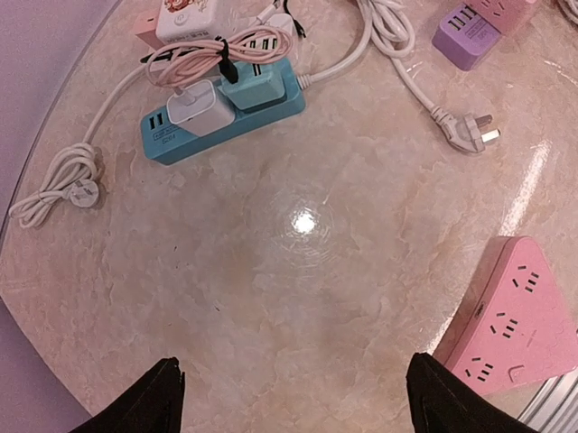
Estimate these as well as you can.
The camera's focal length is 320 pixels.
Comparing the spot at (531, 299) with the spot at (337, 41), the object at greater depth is the spot at (337, 41).
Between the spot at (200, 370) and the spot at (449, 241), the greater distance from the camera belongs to the spot at (200, 370).
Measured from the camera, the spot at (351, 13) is 281 mm away.
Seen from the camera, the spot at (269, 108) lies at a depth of 259 mm.
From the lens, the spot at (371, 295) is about 264 mm away.
